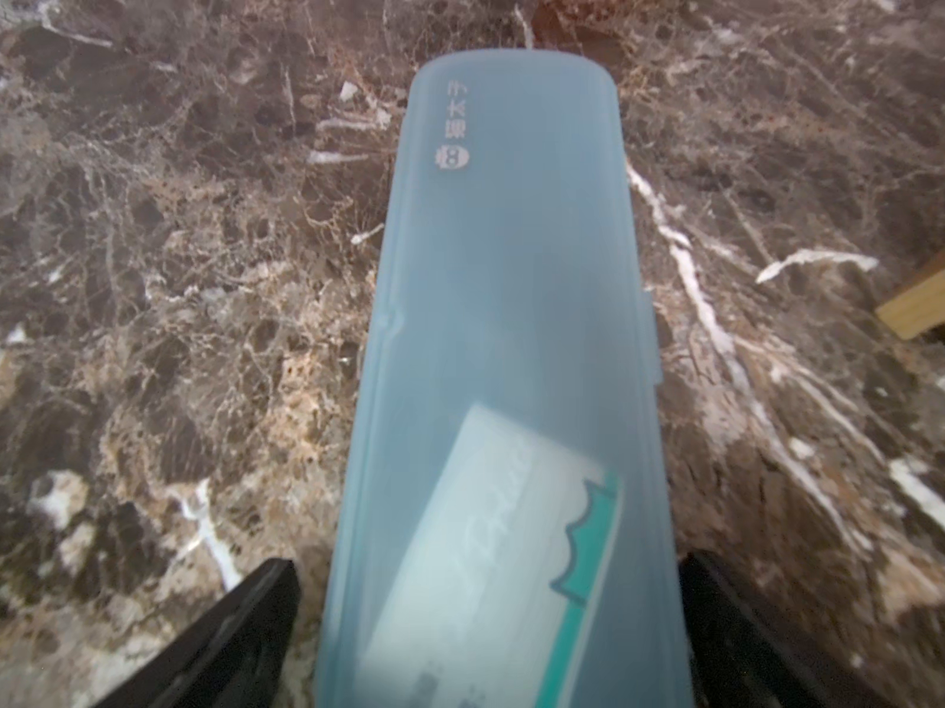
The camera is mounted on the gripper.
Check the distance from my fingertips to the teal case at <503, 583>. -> I'd put it at 1.4 centimetres.
